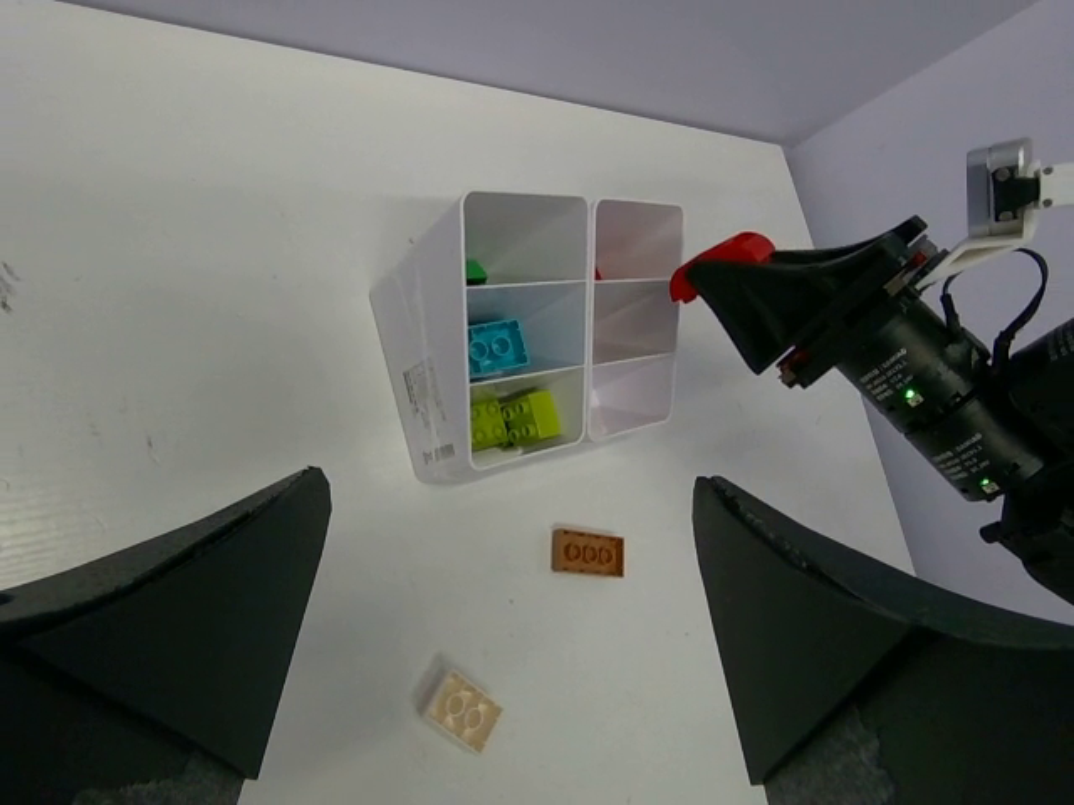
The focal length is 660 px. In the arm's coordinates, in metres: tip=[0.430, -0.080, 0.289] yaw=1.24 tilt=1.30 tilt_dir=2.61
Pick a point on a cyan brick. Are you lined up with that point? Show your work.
Cyan brick: pixel (495, 346)
Where the gripper would land if it went straight down: (232, 574)
Gap right in the image ≈ 0.128 m
Gap up in the image ≈ 0.153 m
Image right, in the arm's axes = (cos(yaw), sin(yaw)) = (cos(1.24), sin(1.24)) = (0.325, 0.946)
Image up, in the arm's axes = (-sin(yaw), cos(yaw)) = (-0.946, 0.325)
Move = gap right * image right + gap up * image up = 0.128 * (0.325, 0.946) + 0.153 * (-0.946, 0.325) = (-0.103, 0.171) m
Target = tip + move = (0.430, -0.080) + (-0.103, 0.171) = (0.327, 0.091) m
Length of the move = sqrt((-0.103)^2 + 0.171^2) = 0.200 m
Lined up (within 0.02 m)? 0.200 >= 0.02, so no
